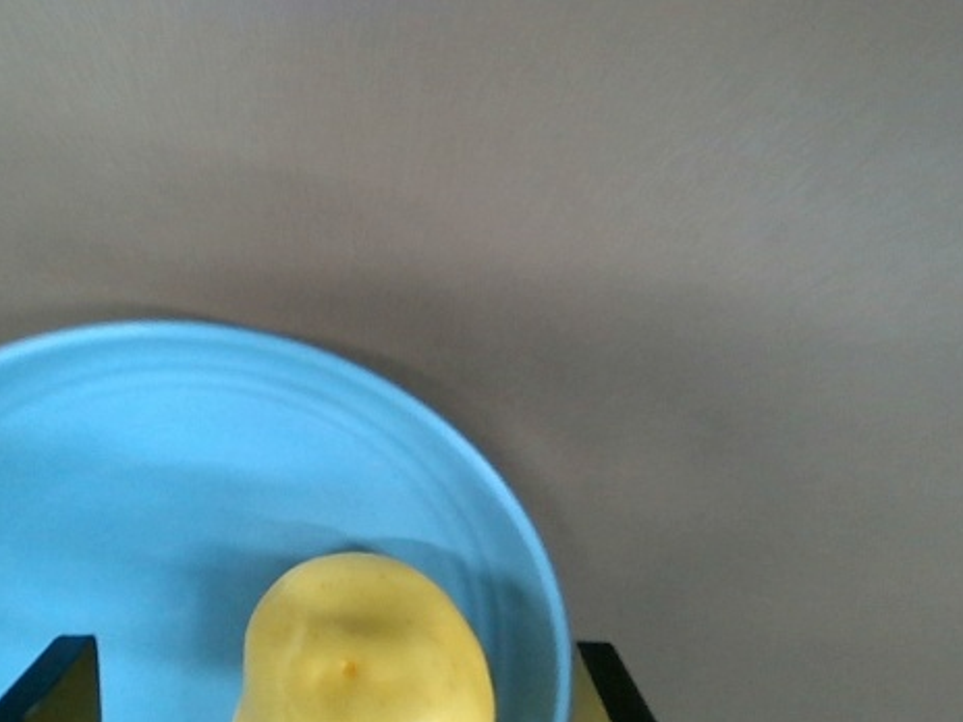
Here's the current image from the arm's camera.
Please report the distance between the fingertips and the plate @ (40, 511). Measure in mm. A rough figure will do. 89 mm
Please report the distance between the fingertips and the potato @ (360, 706). Measure in mm. A rough figure will do. 14 mm
